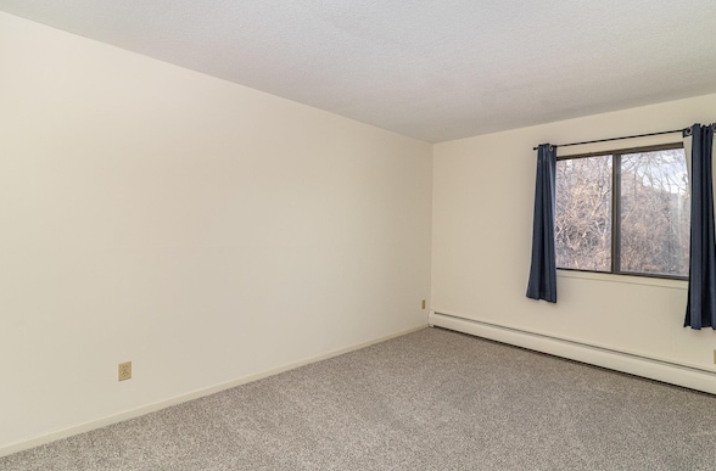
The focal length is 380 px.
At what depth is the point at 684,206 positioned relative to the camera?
3.11 m

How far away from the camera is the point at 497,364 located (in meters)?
3.49

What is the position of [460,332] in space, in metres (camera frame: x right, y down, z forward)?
(1.20, 1.14, 4.49)

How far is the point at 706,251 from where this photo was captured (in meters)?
2.87

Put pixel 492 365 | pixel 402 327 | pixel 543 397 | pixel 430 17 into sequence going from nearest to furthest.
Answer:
pixel 430 17
pixel 543 397
pixel 492 365
pixel 402 327

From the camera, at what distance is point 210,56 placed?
95.7 inches

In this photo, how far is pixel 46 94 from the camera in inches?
83.2

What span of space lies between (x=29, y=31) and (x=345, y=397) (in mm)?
2943

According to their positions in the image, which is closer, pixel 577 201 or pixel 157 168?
pixel 157 168

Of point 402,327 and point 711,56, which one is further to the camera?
point 402,327

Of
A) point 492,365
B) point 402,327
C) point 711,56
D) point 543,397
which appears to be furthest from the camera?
point 402,327

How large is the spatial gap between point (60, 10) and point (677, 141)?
430 cm

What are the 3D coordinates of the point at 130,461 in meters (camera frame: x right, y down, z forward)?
(-1.18, 1.18, 2.00)

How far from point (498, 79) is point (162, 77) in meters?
2.32

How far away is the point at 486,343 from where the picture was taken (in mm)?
4110

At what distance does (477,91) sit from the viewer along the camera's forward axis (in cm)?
295

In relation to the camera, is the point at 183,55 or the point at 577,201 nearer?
the point at 183,55

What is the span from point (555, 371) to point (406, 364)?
4.23ft

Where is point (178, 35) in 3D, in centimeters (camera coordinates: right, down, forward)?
(-103, -115, 217)

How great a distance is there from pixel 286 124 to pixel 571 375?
10.6 ft

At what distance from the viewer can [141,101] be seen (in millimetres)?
2452

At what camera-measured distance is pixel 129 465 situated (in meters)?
1.98

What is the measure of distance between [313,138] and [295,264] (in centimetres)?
116
